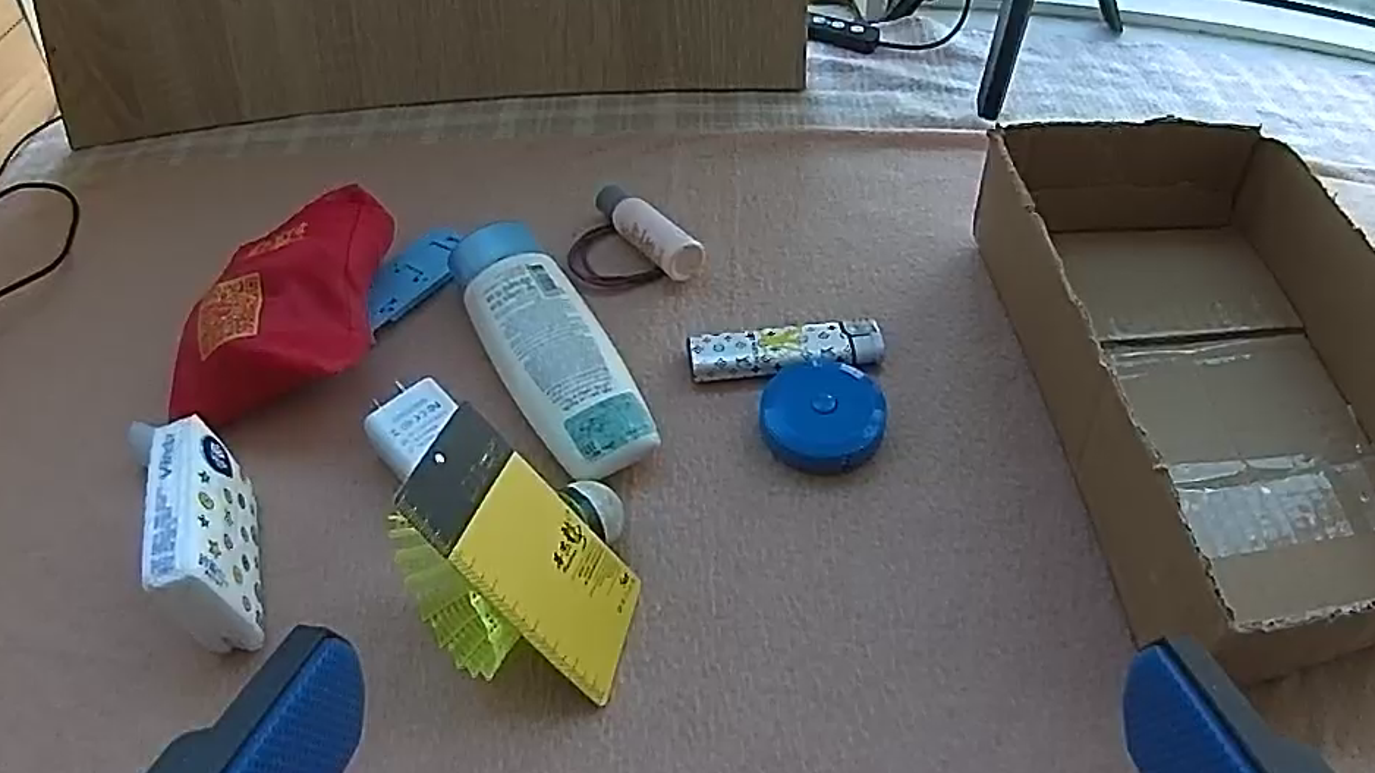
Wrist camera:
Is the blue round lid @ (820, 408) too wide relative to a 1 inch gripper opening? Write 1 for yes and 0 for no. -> 1
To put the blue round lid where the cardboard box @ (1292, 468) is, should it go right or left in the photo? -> right
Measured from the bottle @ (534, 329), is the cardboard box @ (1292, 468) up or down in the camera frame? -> down
